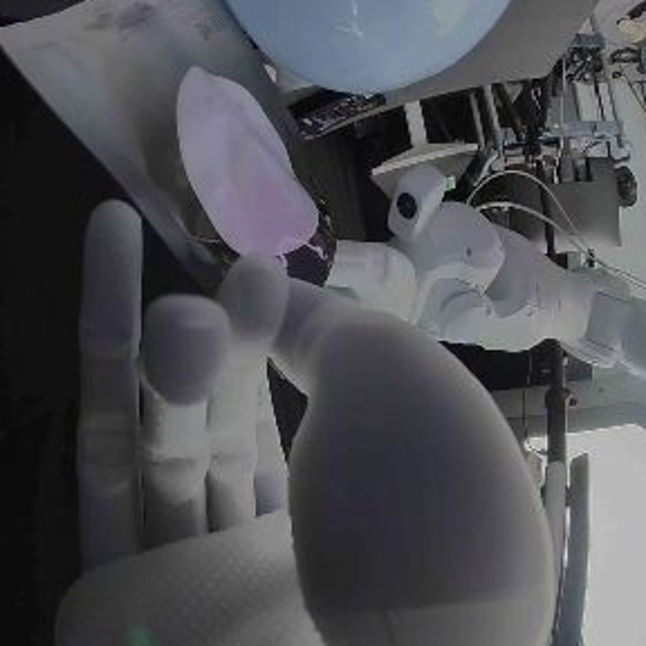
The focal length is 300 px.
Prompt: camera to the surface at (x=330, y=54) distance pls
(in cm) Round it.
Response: Estimated at 13 cm.

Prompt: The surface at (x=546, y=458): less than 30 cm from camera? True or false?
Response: false

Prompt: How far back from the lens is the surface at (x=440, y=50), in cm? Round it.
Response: The depth is 13 cm.

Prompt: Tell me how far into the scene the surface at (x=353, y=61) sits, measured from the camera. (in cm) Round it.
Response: It's roughly 13 cm from the lens.

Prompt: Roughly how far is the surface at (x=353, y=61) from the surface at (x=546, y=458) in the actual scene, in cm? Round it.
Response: Looks like 67 cm.

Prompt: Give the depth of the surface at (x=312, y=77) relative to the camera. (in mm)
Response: 150 mm or so.

